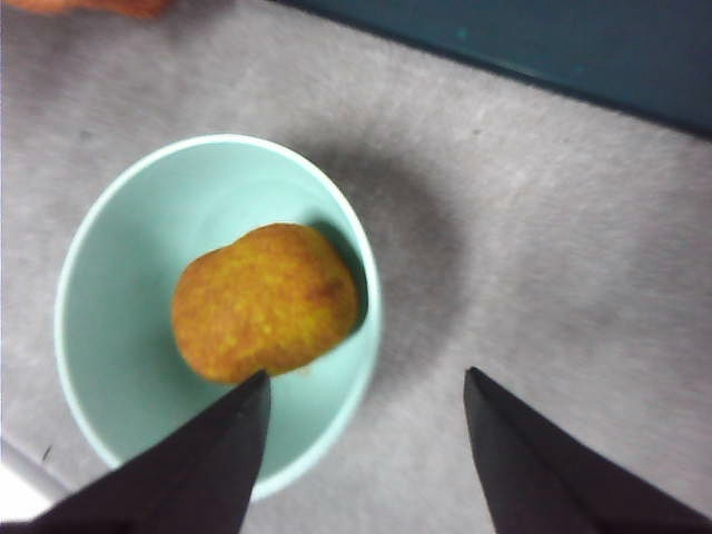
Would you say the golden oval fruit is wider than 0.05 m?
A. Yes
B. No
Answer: A
